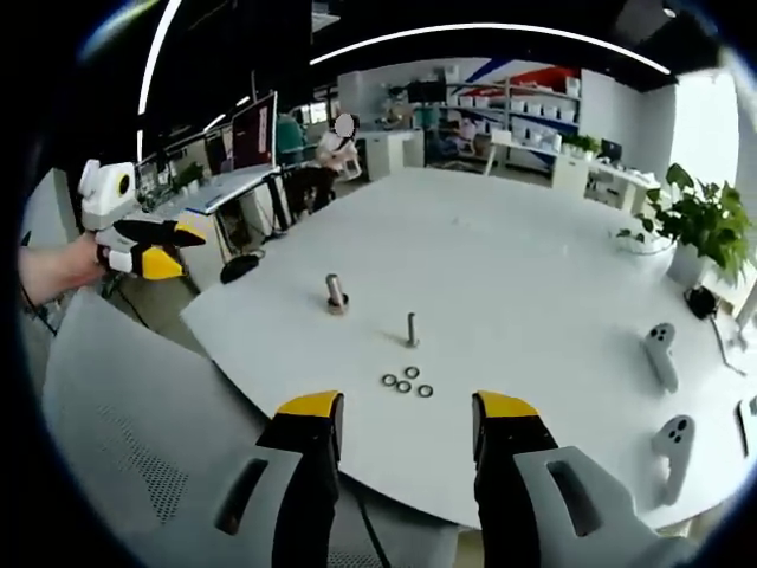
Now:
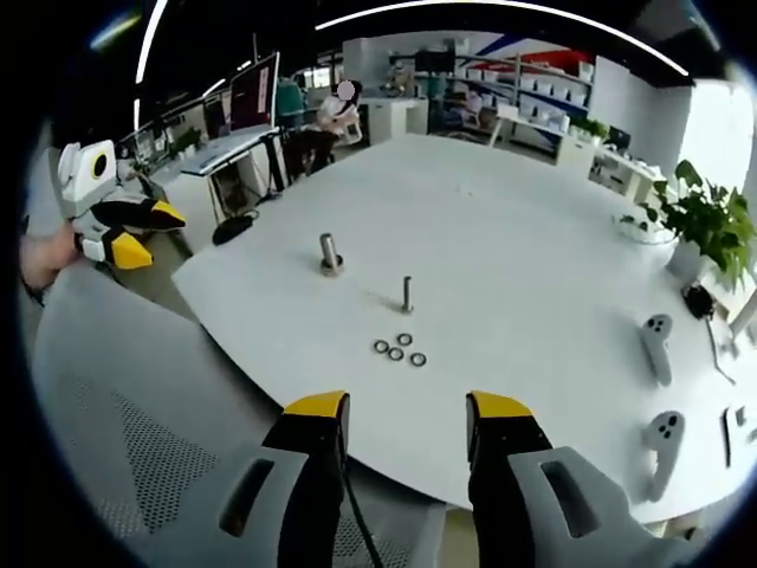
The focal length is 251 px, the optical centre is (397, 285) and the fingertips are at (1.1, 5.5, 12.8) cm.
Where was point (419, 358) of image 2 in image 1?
[426, 389]
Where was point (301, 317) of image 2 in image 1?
[310, 354]
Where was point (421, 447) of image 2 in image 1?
[430, 473]
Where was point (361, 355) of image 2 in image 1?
[369, 388]
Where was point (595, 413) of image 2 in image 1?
[603, 424]
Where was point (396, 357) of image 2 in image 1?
[404, 390]
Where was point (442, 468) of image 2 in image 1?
[451, 491]
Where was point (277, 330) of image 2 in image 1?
[287, 367]
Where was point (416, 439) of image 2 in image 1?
[425, 465]
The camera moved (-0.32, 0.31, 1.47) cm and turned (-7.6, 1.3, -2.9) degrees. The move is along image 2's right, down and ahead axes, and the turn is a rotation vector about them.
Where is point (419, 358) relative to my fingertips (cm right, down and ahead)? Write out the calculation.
In image 1: (426, 389)
Lens distortion: small
With the camera's turn undone = (426, 389) rotated by (7.6, -1.3, 2.9) degrees = (415, 353)
Shift in y = 353 - 358 = -5 px, too small to triangulate
Depth ≈ 28.3 cm
Right of the camera ≈ 2.5 cm
Down from the camera ≈ 8.5 cm
Offset = (right, down, depth) - fingertips = (2.5, 8.5, 28.3) - (1.1, 5.5, 12.8) = (1.4, 3.0, 15.5) cm
If I closed now, would that point be between the fingertips? no
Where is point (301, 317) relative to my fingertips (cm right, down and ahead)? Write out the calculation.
In image 1: (310, 354)
Lens distortion: small
With the camera's turn undone = (310, 354) rotated by (7.6, -1.3, 2.9) degrees = (303, 315)
Shift in x = 303 - 301 = 2 px, too small to triangulate
Depth ≈ 32.5 cm
Right of the camera ≈ -13.3 cm
Down from the camera ≈ 4.5 cm
Offset = (right, down, depth) - fingertips = (-13.3, 4.5, 32.5) - (1.1, 5.5, 12.8) = (-14.4, -1.0, 19.7) cm
If I closed now, would that point be between the fingertips? no
